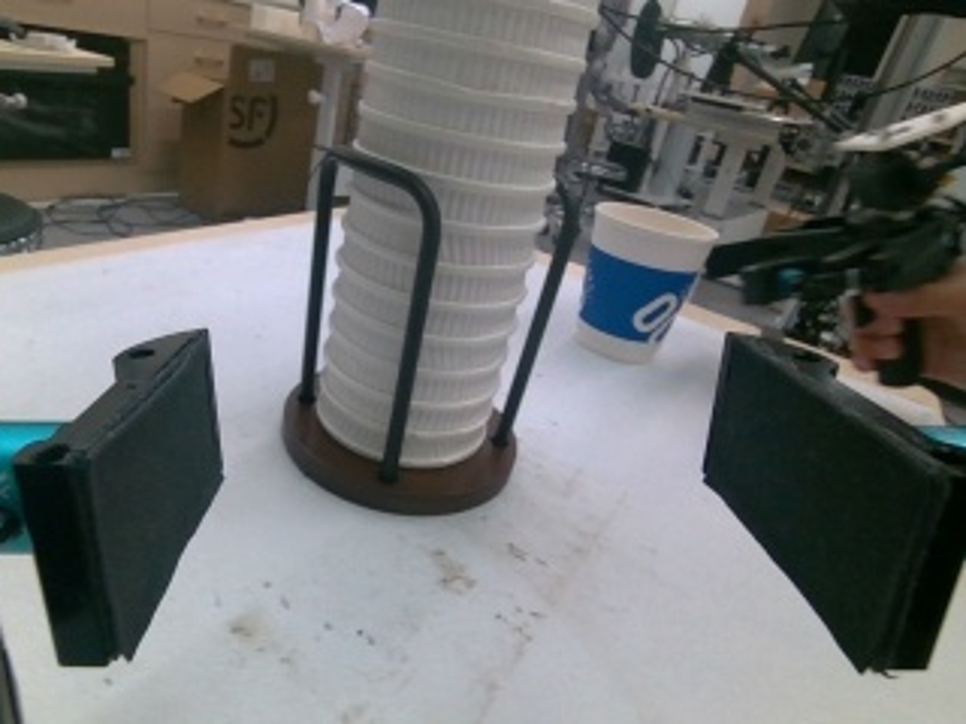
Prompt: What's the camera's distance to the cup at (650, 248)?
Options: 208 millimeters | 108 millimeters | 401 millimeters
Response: 401 millimeters

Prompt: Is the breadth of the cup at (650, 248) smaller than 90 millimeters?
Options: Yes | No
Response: Yes

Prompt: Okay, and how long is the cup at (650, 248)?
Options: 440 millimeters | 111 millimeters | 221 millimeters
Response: 111 millimeters

